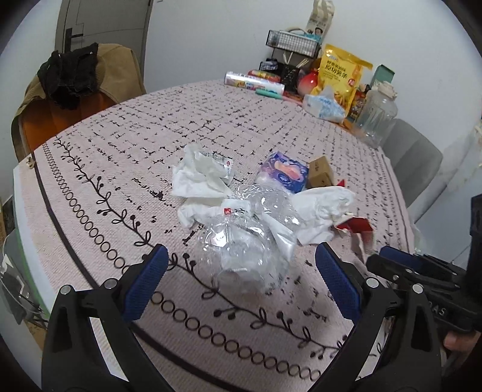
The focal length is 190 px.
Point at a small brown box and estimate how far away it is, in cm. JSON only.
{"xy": [320, 173], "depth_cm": 21.4}
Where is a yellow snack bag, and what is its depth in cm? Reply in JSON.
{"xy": [340, 71], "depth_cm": 53.4}
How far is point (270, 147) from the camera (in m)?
0.292
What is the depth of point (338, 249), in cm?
17.8
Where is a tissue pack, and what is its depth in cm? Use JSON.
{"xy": [288, 172], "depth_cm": 22.8}
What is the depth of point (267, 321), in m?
0.116
